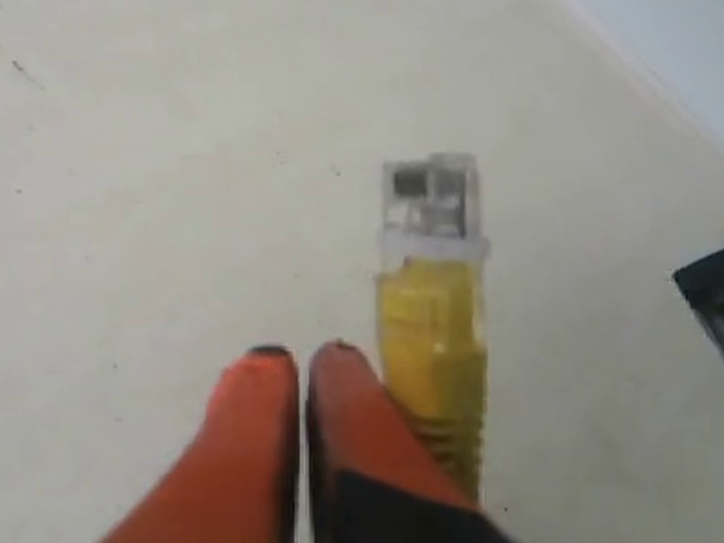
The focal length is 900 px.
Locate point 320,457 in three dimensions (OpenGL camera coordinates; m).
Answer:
(-0.004, -0.019, -0.098)

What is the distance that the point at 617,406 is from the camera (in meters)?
0.531

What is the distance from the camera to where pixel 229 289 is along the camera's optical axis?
1.478ft

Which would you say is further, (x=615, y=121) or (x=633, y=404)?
(x=615, y=121)

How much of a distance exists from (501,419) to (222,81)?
0.812 ft

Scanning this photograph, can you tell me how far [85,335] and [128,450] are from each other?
55mm

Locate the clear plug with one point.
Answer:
(430, 200)

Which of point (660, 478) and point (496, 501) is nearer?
point (496, 501)

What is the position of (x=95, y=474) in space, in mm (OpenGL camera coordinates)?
(-109, -82, -374)

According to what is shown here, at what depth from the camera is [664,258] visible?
0.627m

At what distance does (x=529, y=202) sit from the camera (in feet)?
1.952

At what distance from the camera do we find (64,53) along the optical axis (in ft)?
1.580

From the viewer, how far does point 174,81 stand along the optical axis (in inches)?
20.00

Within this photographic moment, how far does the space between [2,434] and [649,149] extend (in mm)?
513

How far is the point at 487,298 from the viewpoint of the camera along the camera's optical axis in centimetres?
53.0

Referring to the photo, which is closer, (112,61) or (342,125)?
(112,61)

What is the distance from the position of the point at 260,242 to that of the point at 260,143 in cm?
7.0

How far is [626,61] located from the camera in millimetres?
747
